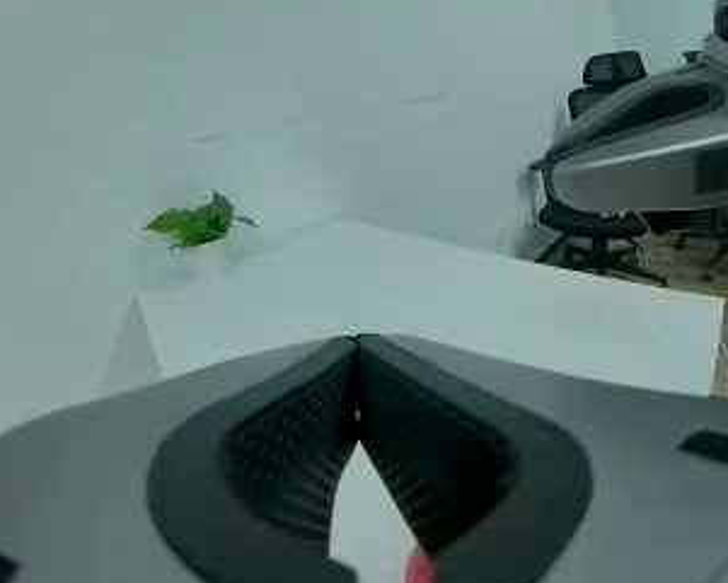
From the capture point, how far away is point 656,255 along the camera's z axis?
6.419ft

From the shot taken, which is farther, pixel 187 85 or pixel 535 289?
pixel 187 85

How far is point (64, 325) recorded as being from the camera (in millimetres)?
703

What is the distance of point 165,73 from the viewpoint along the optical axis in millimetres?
654

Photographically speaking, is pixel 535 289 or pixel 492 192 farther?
pixel 492 192

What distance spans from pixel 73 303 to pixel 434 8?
4.932ft

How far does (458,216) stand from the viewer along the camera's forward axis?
1.486 m

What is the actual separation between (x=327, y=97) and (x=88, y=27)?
65.4 centimetres

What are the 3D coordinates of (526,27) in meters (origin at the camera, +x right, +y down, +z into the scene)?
(0.933, -1.362, 1.546)

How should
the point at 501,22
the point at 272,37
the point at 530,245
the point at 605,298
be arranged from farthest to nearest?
the point at 530,245 → the point at 501,22 → the point at 272,37 → the point at 605,298

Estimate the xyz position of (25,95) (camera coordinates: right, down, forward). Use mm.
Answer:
(-691, -333, 491)

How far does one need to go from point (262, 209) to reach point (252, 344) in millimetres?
460

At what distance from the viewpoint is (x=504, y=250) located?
5.962 feet

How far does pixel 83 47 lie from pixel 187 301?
1.944ft

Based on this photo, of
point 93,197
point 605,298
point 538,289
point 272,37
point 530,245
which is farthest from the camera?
point 530,245

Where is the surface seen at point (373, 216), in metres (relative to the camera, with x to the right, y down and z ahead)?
(0.033, -0.240, 1.178)

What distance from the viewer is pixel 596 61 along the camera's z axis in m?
1.605

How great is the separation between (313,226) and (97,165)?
1.918 feet

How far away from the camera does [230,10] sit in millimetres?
682

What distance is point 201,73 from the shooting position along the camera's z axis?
2.311 ft

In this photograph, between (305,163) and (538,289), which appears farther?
(305,163)

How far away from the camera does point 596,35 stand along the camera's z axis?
77.31 inches

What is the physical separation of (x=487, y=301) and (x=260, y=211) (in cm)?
61.4
